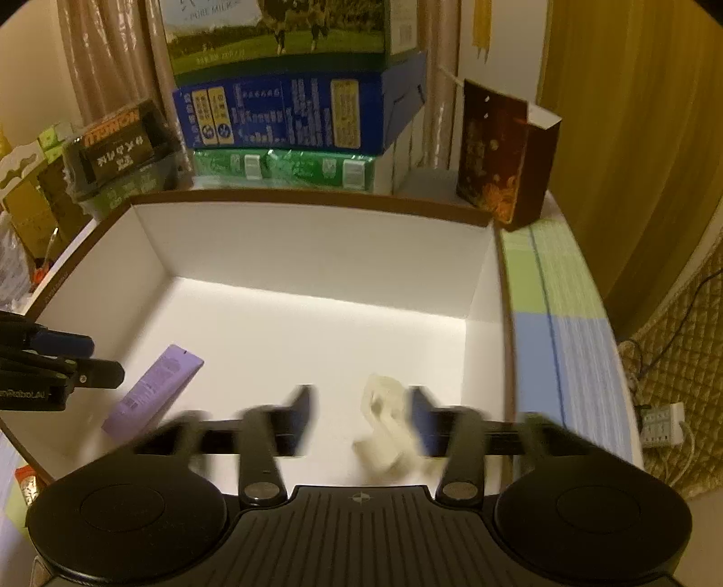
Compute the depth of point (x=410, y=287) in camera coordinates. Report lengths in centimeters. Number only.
27.9
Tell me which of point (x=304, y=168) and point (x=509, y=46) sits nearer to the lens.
point (x=304, y=168)
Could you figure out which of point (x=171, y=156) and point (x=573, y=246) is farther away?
point (x=171, y=156)
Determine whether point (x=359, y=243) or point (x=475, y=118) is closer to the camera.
point (x=359, y=243)
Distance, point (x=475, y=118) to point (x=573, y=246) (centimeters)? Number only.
19.8
